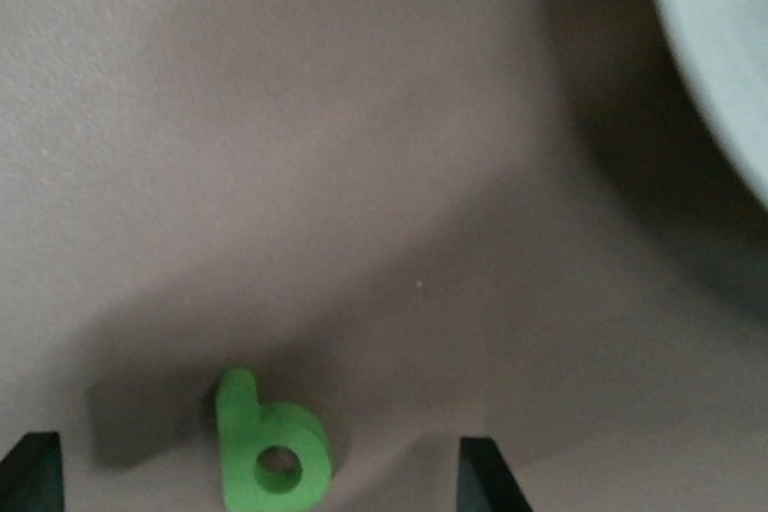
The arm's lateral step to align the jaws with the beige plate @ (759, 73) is 0.095m to the right.
